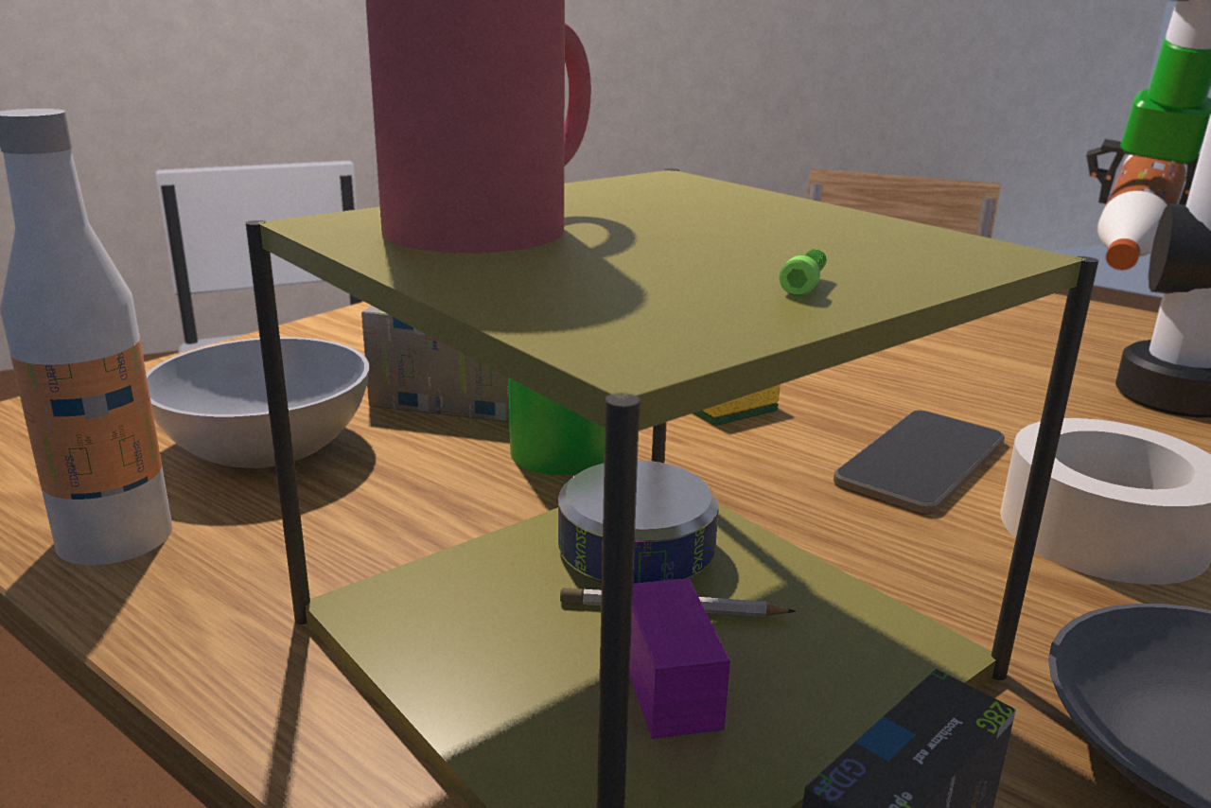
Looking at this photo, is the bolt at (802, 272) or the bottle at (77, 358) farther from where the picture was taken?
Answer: The bottle
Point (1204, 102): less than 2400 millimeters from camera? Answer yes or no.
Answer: Yes
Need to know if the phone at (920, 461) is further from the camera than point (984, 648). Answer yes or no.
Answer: Yes
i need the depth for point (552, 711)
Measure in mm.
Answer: 414 millimeters
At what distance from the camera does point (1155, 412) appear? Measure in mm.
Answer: 753 millimeters
